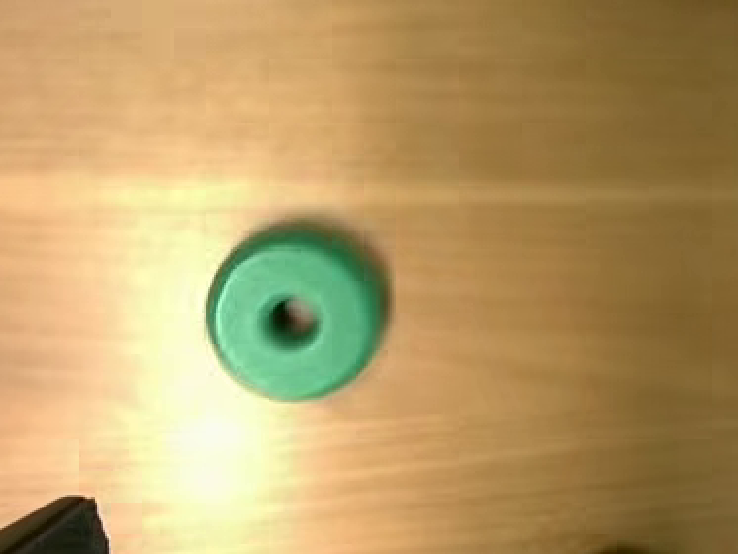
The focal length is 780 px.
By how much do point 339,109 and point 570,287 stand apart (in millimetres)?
102

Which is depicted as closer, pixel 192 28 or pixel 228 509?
pixel 192 28

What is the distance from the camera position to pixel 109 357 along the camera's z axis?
0.280m

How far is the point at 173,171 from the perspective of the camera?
26.7 centimetres

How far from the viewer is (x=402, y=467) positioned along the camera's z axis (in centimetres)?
28.7

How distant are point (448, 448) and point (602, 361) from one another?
65mm

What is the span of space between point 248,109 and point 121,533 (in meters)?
0.160

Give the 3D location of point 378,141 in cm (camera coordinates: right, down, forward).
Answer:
(0.4, -4.6, 26.3)

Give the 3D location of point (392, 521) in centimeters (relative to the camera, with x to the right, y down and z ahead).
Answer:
(0.9, 9.2, 29.1)

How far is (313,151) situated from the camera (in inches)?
10.41

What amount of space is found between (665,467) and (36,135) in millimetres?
252

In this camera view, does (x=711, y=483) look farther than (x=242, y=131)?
Yes

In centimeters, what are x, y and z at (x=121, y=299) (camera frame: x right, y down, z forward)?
(-8.3, 0.8, 27.6)

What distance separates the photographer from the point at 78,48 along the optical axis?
25.9cm

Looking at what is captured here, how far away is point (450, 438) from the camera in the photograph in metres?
0.284

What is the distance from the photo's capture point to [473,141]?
26.3cm

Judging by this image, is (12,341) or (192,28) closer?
(192,28)

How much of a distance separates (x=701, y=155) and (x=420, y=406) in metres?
0.135

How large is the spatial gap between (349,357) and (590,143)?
0.110 metres

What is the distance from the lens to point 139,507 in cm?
29.2

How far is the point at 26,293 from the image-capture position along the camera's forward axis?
0.276 m
